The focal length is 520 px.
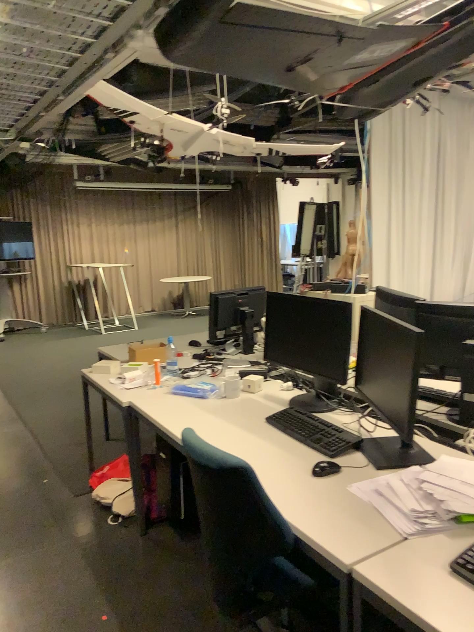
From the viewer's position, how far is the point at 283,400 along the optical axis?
8.34 ft

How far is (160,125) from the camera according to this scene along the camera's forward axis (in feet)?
9.52

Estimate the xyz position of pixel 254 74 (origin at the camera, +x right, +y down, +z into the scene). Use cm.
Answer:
(4, -48, 107)

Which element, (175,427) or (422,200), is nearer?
(175,427)

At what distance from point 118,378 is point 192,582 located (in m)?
1.18

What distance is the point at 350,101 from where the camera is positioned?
179cm

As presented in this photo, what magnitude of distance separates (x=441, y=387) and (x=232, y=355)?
153 centimetres

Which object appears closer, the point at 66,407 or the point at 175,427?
the point at 175,427

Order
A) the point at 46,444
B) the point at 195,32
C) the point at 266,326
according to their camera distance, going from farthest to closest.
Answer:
1. the point at 46,444
2. the point at 266,326
3. the point at 195,32

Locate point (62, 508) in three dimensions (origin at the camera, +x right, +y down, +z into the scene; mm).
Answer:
(-1009, 1155, 3037)

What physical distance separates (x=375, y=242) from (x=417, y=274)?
484 mm

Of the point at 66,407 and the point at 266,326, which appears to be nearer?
the point at 266,326

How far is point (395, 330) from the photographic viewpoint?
175 centimetres

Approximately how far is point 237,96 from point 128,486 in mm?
2771

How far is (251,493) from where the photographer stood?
56.1 inches

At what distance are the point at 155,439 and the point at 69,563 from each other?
2.34ft

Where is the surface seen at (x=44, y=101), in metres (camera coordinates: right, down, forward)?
(-0.83, -0.90, 2.26)

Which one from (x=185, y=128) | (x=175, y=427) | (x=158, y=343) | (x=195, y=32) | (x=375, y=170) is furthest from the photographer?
(x=375, y=170)

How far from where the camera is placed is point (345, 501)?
159 centimetres

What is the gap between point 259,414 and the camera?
7.81ft

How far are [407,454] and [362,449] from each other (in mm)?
160

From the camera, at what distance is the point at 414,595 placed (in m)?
1.18

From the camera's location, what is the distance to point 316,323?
238 cm
